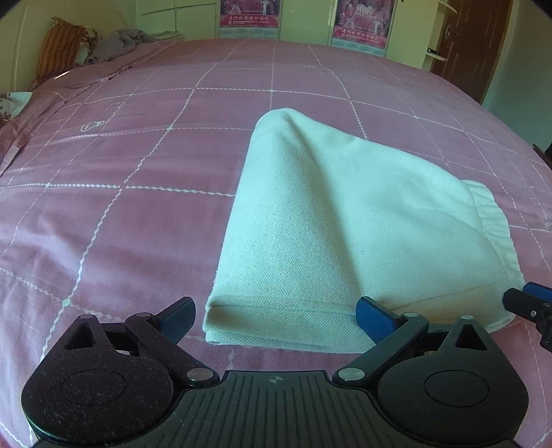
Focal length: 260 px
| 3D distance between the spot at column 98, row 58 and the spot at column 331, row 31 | 1405 millimeters. |
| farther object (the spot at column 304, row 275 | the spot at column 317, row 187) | The spot at column 317, row 187. |
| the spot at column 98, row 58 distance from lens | 660 millimeters. |
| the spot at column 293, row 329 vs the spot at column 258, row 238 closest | The spot at column 293, row 329. |
